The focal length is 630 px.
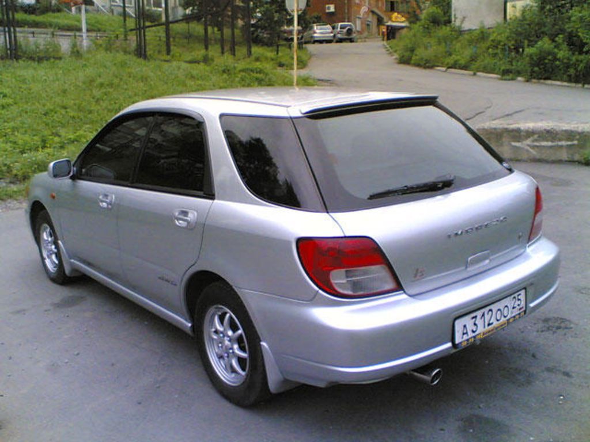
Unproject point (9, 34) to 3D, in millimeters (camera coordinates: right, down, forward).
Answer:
(-7549, -4928, 16750)

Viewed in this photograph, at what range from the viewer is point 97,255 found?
4.70 metres

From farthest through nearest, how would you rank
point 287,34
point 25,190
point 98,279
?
point 287,34, point 25,190, point 98,279

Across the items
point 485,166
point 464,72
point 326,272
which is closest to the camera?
point 326,272

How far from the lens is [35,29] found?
2458 centimetres

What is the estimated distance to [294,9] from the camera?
11.8 metres

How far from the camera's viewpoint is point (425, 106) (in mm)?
3852

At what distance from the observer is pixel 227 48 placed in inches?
837

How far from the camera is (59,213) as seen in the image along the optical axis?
517 centimetres

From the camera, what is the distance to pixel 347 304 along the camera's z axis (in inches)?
113

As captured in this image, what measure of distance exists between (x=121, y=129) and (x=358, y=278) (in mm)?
2429

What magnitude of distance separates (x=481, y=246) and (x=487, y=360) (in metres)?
0.98

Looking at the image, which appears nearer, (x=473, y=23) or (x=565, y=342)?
(x=565, y=342)

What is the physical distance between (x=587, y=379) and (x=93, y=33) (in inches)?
909

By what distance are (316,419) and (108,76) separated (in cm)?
1390

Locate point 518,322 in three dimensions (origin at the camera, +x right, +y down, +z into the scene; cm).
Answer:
(155, 70, 439)

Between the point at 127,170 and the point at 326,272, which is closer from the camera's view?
the point at 326,272

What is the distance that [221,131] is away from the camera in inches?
140

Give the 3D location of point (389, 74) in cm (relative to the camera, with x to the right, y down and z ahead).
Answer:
(360, -556, 2403)

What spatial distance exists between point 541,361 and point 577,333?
1.69 feet

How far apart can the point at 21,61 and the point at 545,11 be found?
17619 millimetres

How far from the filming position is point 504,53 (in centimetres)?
2347

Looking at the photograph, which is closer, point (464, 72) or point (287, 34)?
point (464, 72)
